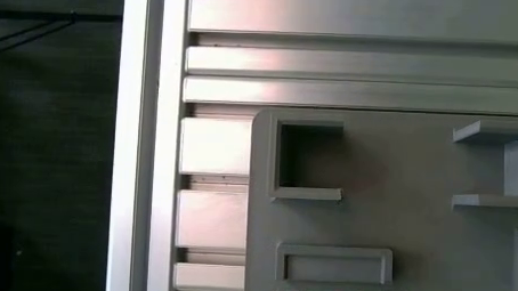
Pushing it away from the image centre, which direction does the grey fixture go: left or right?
right
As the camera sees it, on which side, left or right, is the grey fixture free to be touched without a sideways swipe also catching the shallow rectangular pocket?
right
